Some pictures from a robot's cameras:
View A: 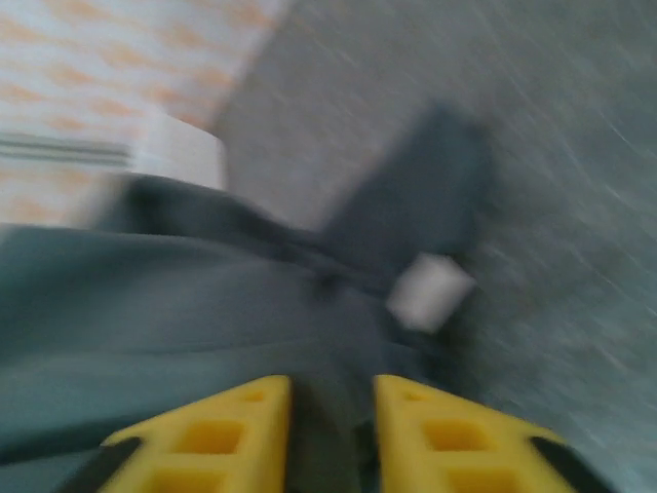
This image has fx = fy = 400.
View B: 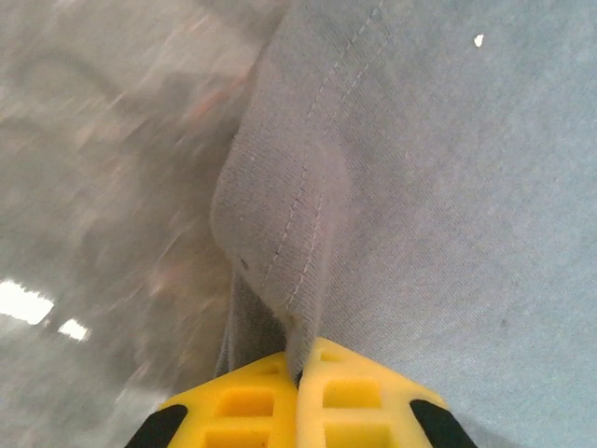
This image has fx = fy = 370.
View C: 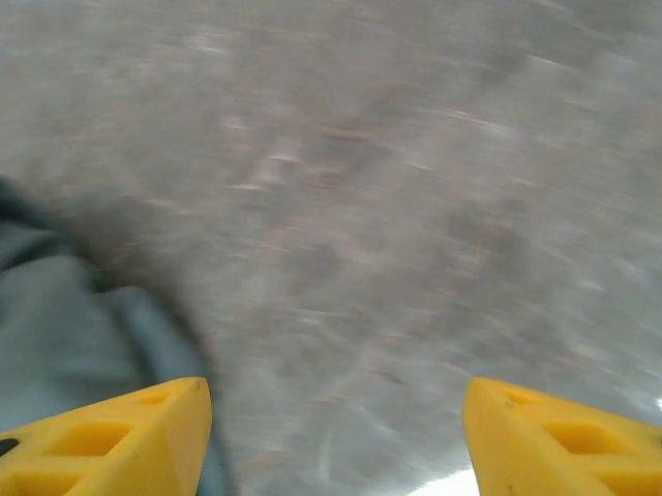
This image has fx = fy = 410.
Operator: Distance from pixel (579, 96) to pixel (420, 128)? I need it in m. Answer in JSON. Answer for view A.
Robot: {"estimate_m": 0.117}
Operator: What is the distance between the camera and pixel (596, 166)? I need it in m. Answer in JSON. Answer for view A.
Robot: {"estimate_m": 0.220}
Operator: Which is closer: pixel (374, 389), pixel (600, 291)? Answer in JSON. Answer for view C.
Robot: {"estimate": "pixel (600, 291)"}
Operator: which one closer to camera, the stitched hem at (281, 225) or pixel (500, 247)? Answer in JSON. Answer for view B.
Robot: {"estimate": "stitched hem at (281, 225)"}
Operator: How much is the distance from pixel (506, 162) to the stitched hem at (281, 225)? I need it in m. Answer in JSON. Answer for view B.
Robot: {"estimate_m": 0.065}
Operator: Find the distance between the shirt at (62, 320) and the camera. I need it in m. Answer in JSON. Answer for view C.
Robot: {"estimate_m": 0.164}
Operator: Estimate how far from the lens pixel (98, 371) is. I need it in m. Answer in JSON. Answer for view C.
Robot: {"estimate_m": 0.163}
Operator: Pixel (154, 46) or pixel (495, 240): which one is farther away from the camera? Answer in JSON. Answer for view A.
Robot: {"estimate": "pixel (154, 46)"}
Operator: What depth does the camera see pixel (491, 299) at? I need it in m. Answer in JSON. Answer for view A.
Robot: {"estimate_m": 0.275}
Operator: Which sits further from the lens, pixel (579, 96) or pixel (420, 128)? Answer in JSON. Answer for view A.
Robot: {"estimate": "pixel (420, 128)"}
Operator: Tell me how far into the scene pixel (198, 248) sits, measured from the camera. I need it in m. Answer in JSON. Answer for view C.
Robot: {"estimate_m": 0.194}
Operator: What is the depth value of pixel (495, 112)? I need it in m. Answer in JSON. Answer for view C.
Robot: {"estimate_m": 0.147}
